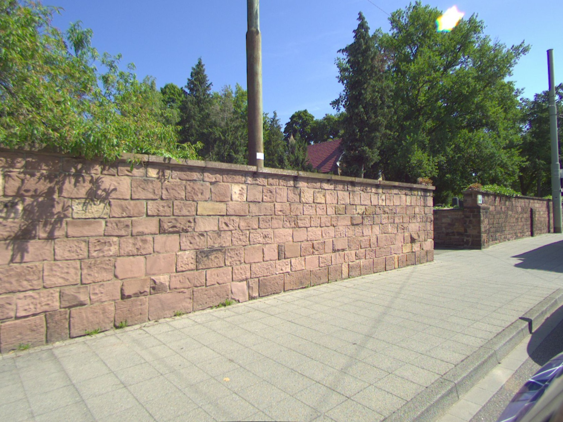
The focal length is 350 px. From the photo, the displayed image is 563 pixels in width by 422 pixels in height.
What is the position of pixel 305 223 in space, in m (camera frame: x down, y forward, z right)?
(0.20, 6.08, 0.40)

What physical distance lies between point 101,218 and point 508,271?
8.46 meters

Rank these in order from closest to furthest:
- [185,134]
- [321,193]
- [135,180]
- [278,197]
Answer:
1. [135,180]
2. [278,197]
3. [321,193]
4. [185,134]

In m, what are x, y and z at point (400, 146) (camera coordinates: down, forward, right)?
(-4.78, 27.63, 9.15)

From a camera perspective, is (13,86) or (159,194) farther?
(159,194)

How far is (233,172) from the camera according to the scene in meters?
5.03

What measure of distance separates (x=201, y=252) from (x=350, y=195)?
352cm

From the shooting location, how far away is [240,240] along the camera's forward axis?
510cm

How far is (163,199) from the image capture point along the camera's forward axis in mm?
4269

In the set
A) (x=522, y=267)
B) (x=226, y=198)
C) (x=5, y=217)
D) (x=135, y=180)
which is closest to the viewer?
(x=5, y=217)

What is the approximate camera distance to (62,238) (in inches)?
137

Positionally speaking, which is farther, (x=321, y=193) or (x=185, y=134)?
(x=185, y=134)

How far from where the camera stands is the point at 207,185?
470 cm

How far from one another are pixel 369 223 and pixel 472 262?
3.76 metres

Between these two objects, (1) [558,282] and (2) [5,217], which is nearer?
(2) [5,217]

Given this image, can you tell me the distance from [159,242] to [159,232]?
4.7 inches

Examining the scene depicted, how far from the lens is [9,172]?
3.18 meters

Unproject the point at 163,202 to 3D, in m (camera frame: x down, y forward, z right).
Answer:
(-0.10, 4.25, -1.47)

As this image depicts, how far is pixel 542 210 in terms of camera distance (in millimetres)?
19729

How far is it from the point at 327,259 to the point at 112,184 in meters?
3.97

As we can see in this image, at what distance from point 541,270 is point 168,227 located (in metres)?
8.57

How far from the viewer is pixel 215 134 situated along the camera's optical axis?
24551mm

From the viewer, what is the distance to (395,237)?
8.20 m
